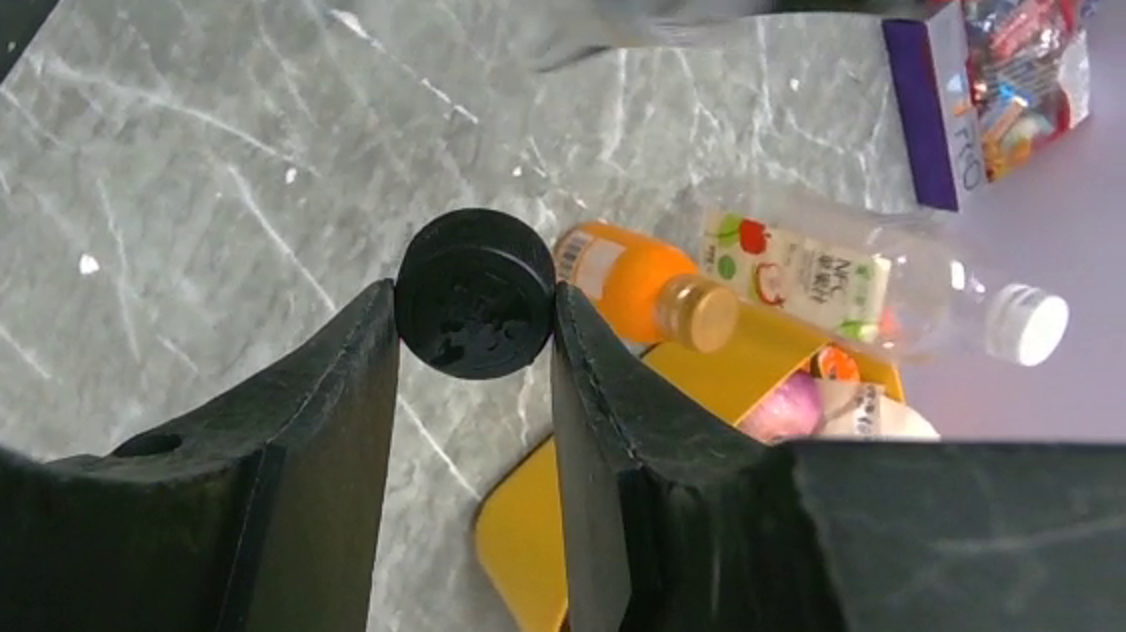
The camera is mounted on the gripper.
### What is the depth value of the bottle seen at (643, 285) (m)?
Around 0.45 m.

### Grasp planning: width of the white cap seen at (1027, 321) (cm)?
Around 4 cm, I'd say.

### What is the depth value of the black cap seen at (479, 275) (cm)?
Maybe 14 cm.

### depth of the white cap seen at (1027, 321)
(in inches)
About 15 in from the camera.

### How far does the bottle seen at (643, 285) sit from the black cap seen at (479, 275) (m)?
The distance is about 0.33 m.

